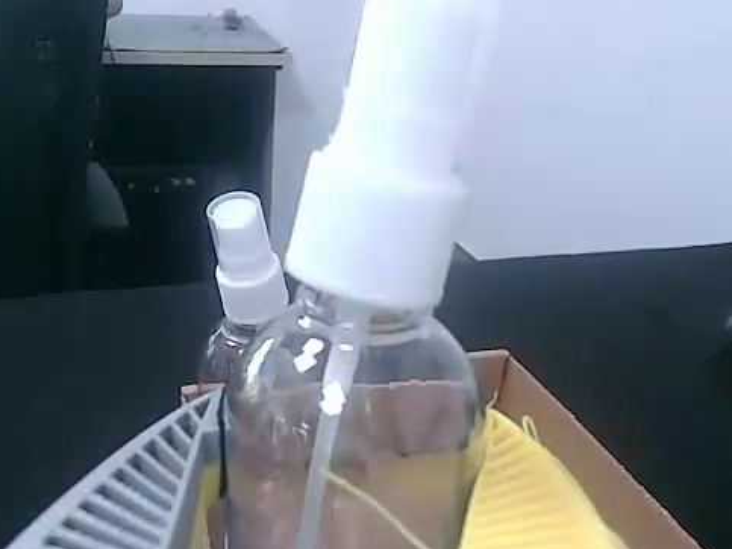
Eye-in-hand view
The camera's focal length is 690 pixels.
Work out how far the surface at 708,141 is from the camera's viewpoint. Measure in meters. Its depth is about 0.781 m.
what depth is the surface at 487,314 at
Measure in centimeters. Around 46.4 cm.
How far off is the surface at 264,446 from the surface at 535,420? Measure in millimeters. About 228 mm apart.
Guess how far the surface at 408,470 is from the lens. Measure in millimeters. The depth is 100 mm.
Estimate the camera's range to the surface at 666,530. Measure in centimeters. Roughly 24.8 cm from the viewpoint.
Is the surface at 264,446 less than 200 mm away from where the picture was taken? yes
